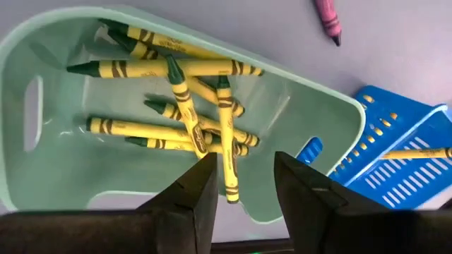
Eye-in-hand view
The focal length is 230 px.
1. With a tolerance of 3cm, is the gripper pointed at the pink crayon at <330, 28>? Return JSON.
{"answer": false}
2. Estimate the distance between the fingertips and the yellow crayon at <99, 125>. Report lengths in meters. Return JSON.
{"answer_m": 0.09}
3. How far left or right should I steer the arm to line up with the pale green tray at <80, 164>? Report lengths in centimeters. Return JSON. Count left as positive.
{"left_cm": 9}
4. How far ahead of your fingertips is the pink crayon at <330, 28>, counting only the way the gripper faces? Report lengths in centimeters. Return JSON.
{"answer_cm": 6}
